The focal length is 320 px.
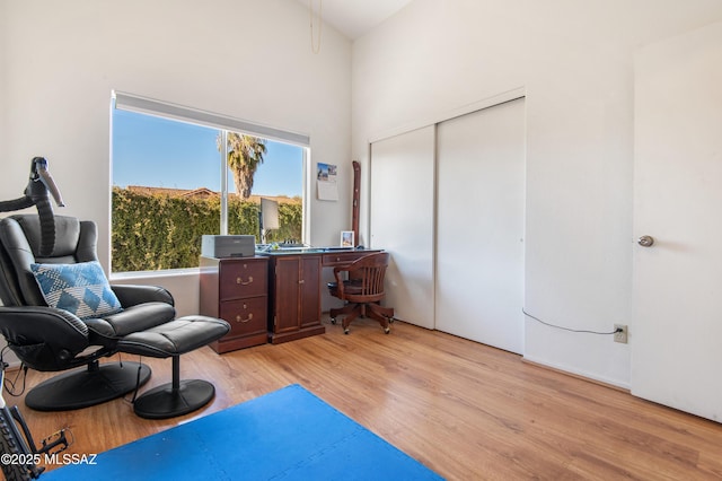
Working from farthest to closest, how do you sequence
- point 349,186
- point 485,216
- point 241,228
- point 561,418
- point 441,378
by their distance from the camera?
point 349,186 → point 241,228 → point 485,216 → point 441,378 → point 561,418

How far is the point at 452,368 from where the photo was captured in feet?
7.71

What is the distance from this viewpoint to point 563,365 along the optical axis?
2309 mm

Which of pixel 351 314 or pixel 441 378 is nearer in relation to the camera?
pixel 441 378

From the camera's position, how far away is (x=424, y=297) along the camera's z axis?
3348mm

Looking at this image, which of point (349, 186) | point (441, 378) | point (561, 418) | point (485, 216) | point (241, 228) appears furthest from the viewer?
point (349, 186)

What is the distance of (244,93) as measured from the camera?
3.27 m

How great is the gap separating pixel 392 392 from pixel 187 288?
2098 millimetres

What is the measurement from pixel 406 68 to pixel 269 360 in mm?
3219

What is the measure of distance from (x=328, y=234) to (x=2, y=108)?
2847mm

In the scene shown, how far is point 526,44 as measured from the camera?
253 cm

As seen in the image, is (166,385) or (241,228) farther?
(241,228)

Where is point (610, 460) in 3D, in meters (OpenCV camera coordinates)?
(1.09, 0.96, 1.40)

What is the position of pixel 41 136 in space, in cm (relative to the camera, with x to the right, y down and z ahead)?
(-231, -75, 232)

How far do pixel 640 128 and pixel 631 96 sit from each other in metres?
0.25

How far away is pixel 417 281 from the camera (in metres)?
3.42

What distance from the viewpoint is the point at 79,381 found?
198 centimetres

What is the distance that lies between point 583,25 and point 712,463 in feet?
8.51

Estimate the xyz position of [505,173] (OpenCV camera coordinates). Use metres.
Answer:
(1.23, -0.57, 2.71)

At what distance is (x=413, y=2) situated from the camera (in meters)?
3.42

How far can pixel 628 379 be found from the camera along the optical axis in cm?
203

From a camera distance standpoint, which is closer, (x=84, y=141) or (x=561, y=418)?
(x=561, y=418)

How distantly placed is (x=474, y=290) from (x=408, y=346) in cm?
79
